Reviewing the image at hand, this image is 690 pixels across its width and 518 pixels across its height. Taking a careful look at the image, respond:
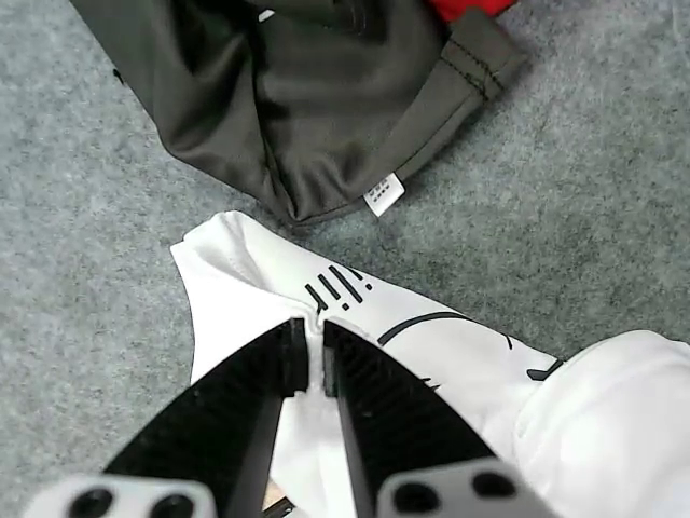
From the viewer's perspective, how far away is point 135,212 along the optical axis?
8.26 inches

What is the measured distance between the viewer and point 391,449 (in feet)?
0.280

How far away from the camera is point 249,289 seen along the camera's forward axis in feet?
0.548

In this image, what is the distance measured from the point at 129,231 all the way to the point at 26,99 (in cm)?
7.0

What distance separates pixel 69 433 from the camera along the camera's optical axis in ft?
0.725

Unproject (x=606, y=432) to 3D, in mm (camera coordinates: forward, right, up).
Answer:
(170, 95, -62)

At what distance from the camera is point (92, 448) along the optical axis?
0.725 feet

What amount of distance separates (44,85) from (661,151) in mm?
253

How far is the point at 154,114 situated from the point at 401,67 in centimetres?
9.4

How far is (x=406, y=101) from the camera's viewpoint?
0.191 m

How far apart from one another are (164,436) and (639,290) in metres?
0.193

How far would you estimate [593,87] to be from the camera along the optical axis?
0.638 ft

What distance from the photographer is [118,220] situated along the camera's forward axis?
211mm

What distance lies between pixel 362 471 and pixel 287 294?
0.098 m

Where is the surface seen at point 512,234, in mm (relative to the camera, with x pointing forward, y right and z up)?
(201, 74, 7)

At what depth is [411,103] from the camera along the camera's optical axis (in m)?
0.190

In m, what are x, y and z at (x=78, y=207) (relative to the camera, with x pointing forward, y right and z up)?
(0.211, -0.109, 0.019)

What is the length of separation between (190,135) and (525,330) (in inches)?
6.06
